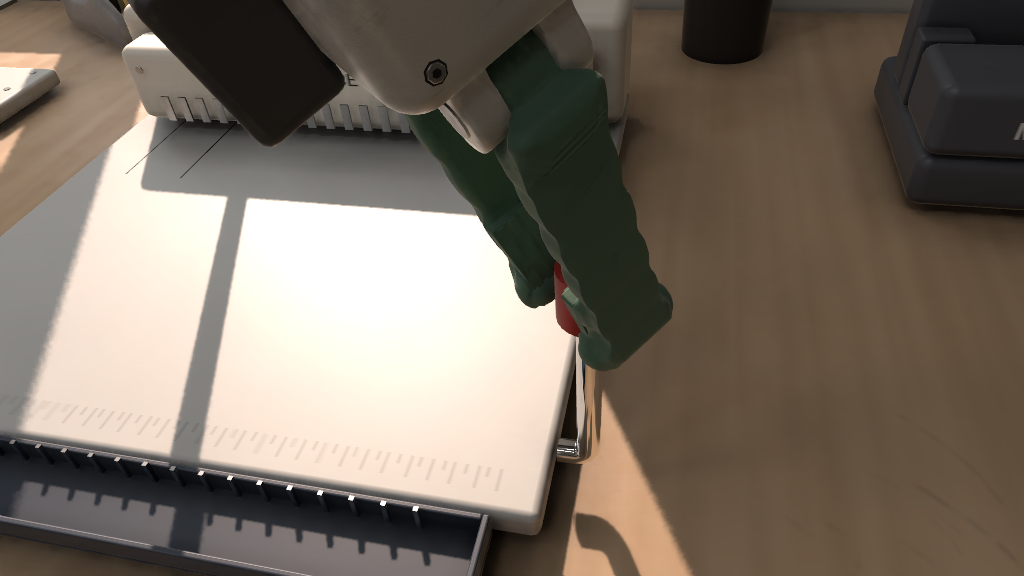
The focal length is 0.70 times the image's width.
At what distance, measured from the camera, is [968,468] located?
0.313 m

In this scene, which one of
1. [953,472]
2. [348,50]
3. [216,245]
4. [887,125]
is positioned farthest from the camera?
[887,125]

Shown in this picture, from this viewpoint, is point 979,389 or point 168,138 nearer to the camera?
point 979,389

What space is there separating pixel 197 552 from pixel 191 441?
0.168 ft

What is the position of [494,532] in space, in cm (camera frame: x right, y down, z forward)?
(-0.7, 10.3, 30.5)

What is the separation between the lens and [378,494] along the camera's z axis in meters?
0.301

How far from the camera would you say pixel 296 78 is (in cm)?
13.9

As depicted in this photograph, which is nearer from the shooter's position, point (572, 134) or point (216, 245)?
point (572, 134)

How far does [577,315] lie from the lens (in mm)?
209

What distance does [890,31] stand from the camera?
2.139 ft

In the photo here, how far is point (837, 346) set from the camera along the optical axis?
37.1 cm

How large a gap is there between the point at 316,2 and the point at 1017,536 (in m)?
0.327

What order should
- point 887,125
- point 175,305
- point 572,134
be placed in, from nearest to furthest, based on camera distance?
1. point 572,134
2. point 175,305
3. point 887,125

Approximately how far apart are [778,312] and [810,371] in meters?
0.043

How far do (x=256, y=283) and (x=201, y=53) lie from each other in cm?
29.8

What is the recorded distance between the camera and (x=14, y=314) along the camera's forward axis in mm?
402

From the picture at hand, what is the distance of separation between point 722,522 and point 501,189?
0.172m

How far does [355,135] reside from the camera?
53.1 cm

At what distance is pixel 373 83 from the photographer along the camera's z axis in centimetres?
11.6

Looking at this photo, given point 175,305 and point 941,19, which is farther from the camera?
point 941,19

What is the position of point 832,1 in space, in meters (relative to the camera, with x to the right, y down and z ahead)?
(0.306, -0.274, 0.689)

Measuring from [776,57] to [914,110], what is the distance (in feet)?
0.670

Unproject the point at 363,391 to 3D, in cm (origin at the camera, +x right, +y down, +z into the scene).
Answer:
(-7.1, 4.9, 34.2)
